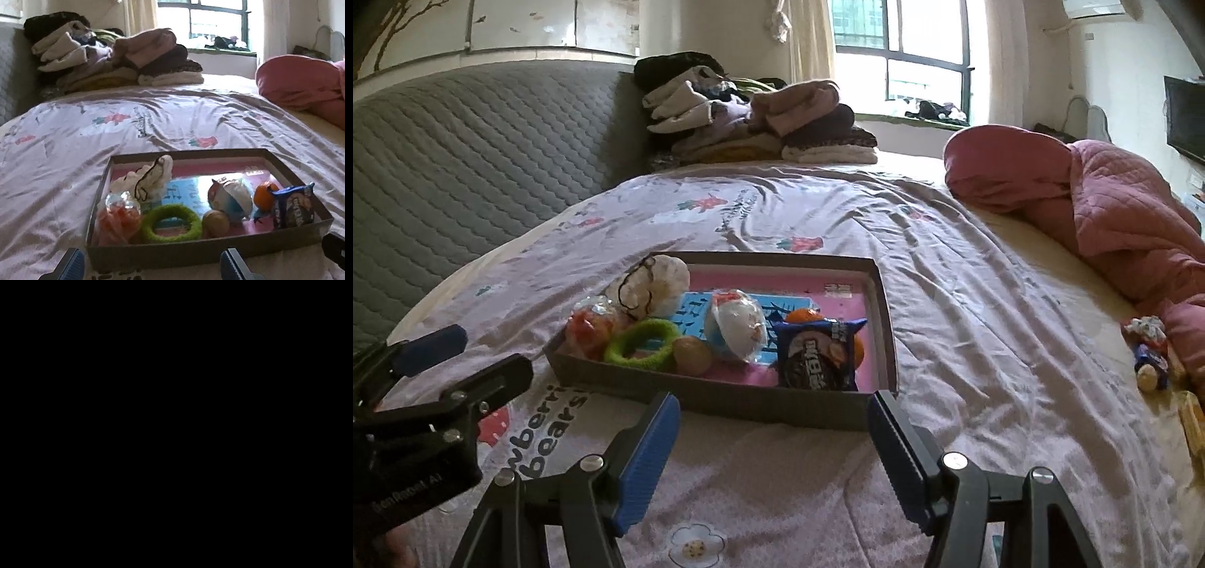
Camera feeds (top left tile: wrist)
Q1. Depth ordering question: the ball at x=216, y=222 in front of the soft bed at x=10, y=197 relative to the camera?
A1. Yes

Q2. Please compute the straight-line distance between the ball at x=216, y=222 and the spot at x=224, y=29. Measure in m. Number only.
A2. 3.740

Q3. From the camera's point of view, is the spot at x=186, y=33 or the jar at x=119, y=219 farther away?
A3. spot at x=186, y=33

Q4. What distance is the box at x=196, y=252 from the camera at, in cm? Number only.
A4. 20.8

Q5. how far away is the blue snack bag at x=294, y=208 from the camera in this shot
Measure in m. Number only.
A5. 0.235

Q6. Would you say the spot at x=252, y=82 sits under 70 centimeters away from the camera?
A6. No

